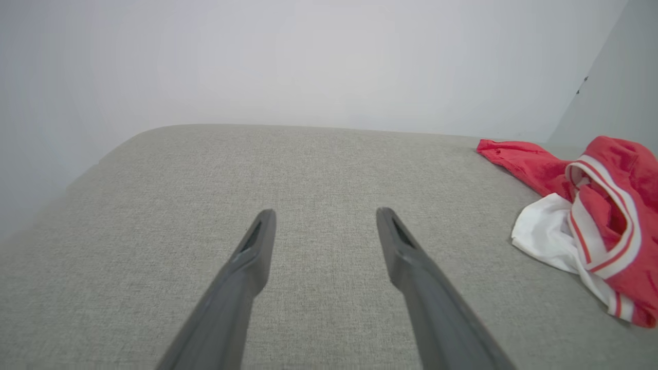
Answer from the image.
Give me the range from the camera to the spot at (145, 23). Roughly is fine. Don't use digits.
=> forty-seven centimetres
What's nearer the camera in this picture, the spot at (308, 293) or the spot at (375, 48)?
=> the spot at (308, 293)
distance camera the spot at (343, 322)
Roughly is fine. Don't use digits.
=> nineteen centimetres
As seen in the photo, which lies farther from the camera: the spot at (91, 326) or the spot at (261, 88)?
=> the spot at (261, 88)
What distance separates the spot at (261, 88) from the spot at (375, 48)? Roughly is fine. Don't use digits.
=> twenty-six centimetres
depth from camera for the spot at (589, 176)
Roughly is fine. Don't use digits.
=> twenty-six centimetres
